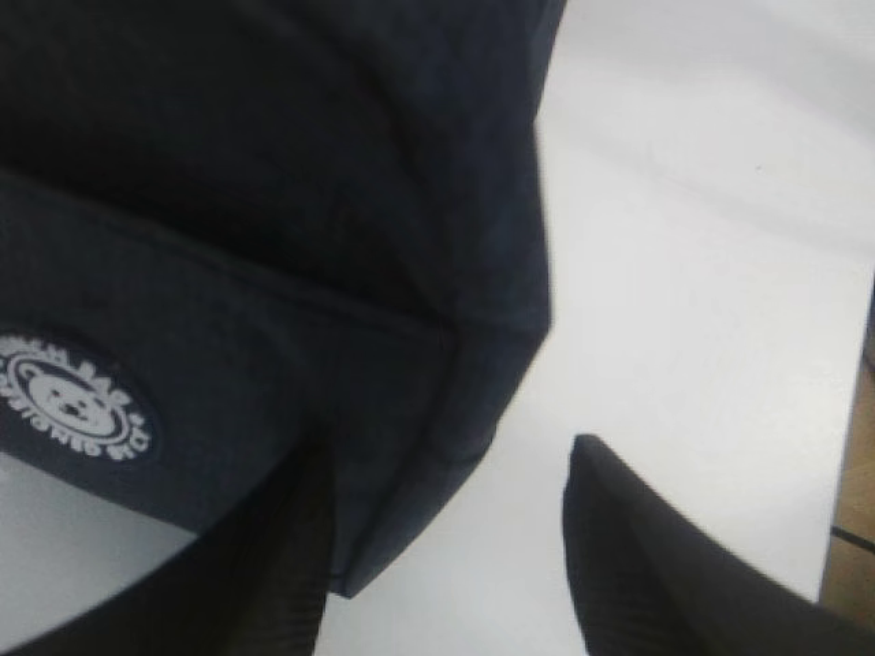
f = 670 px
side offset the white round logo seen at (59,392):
left by 67 millimetres
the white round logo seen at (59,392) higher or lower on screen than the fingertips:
higher
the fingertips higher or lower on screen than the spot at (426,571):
higher
